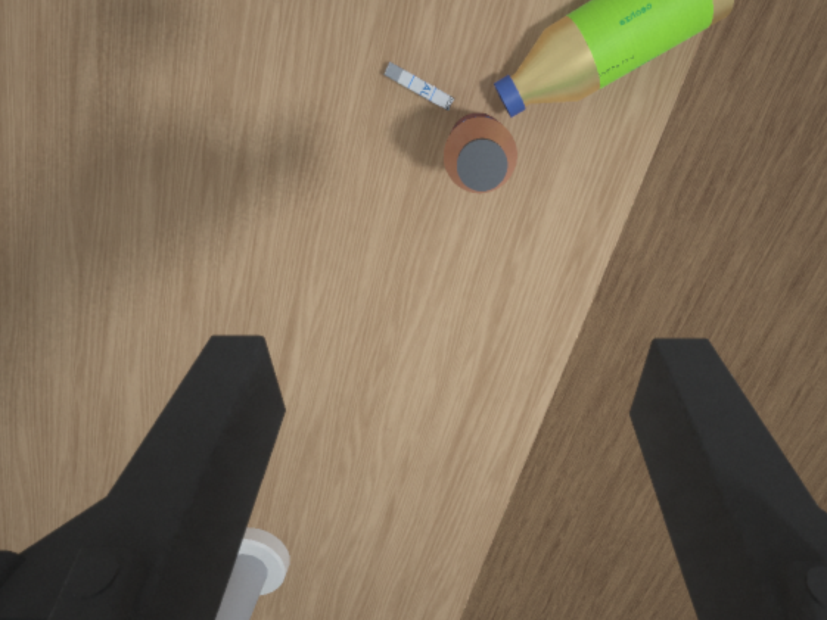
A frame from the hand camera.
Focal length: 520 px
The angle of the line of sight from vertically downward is 24°.
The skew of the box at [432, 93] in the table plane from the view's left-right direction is 27°.
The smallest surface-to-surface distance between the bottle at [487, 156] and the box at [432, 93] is 1.2 centimetres.
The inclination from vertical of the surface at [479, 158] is 90°.
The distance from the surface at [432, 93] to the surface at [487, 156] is 15.2 centimetres.
